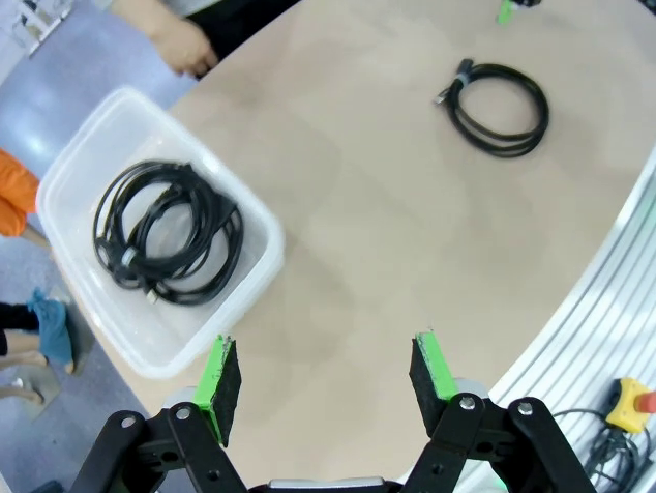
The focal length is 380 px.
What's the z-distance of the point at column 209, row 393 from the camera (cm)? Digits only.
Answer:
10.5
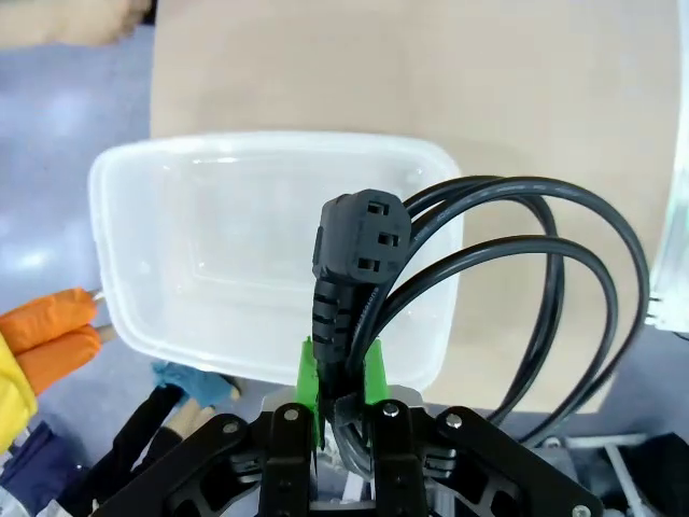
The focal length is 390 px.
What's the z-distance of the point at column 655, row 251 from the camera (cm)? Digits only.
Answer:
34.6
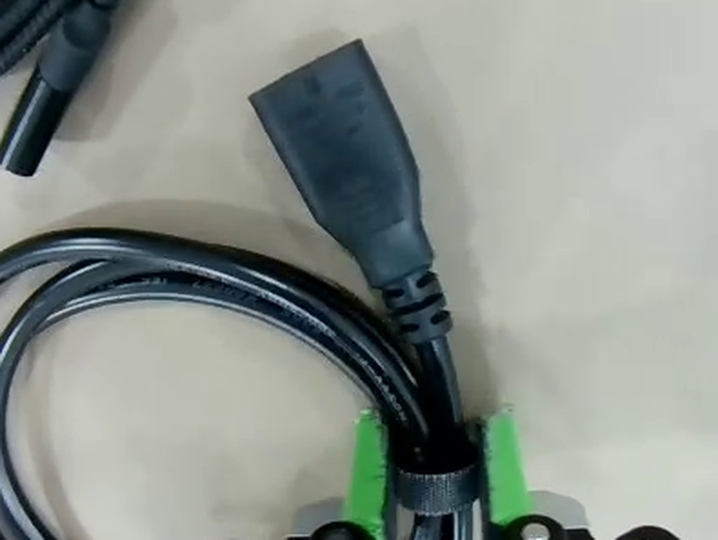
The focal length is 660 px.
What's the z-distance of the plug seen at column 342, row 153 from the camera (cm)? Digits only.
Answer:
11.9
